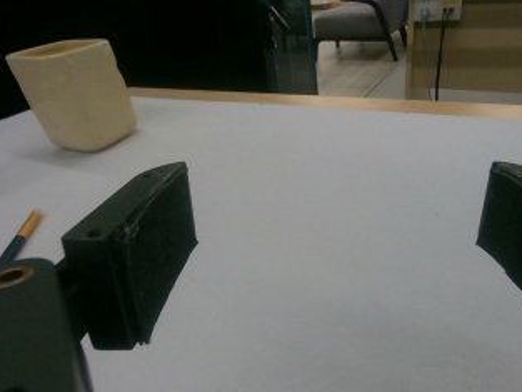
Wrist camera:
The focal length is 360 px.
* **estimated depth of the cup:** 38.3 cm.
* **object width the cup:** 10.6 cm.
